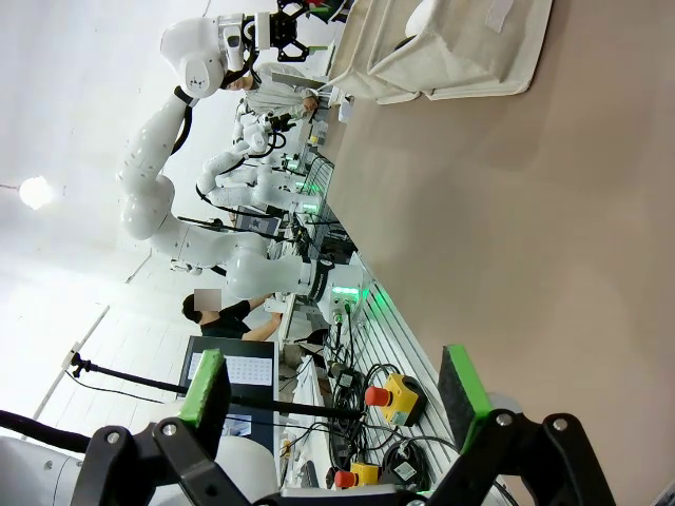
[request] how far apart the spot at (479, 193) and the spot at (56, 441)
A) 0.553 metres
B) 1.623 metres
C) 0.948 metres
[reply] A) 0.553 metres
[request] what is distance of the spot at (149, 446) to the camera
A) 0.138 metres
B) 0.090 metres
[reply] B) 0.090 metres
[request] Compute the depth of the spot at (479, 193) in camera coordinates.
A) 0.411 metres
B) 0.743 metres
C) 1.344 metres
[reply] A) 0.411 metres
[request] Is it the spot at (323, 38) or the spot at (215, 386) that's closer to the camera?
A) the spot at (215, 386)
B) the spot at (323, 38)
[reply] A) the spot at (215, 386)
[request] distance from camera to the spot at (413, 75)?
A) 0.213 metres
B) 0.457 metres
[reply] B) 0.457 metres
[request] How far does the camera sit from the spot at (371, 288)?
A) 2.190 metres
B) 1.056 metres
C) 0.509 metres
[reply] B) 1.056 metres
